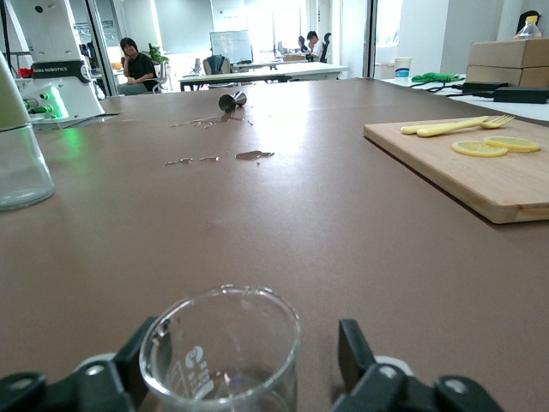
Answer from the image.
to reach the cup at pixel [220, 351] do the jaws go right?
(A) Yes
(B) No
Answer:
B
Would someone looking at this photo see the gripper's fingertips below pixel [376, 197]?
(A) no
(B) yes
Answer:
B
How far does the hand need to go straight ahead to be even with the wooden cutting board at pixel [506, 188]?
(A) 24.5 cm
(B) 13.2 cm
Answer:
B
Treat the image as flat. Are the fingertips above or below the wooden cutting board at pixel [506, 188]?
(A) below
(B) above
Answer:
A
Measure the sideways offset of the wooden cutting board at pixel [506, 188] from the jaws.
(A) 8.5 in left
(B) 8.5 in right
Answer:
B
